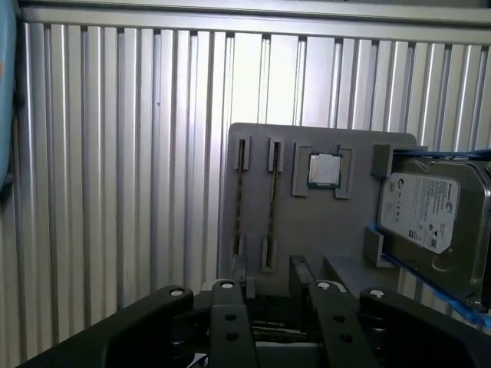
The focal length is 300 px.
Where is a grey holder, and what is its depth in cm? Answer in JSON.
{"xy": [322, 229], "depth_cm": 34.0}
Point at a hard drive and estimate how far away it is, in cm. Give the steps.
Pixel: (430, 211)
Opposite edges: (434, 159), (434, 285)
Span in the image = 285 - 159 = 126 px
Real span: about 10.1 cm
Depth = focal length * real span / span in the image = 300 * 10.1 / 126 = 24.0 cm
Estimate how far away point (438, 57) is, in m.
0.324
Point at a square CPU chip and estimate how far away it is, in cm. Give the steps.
Pixel: (324, 169)
Opposite edges: (323, 186), (325, 153)
Span in the image = sqrt((325 - 323)^2 + (186 - 153)^2) = 33 px
Real span: about 3.4 cm
Depth = focal length * real span / span in the image = 300 * 3.4 / 33 = 30.9 cm
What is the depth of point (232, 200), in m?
0.336
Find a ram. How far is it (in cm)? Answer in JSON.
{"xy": [272, 206], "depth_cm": 33.4}
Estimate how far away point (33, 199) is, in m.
0.348
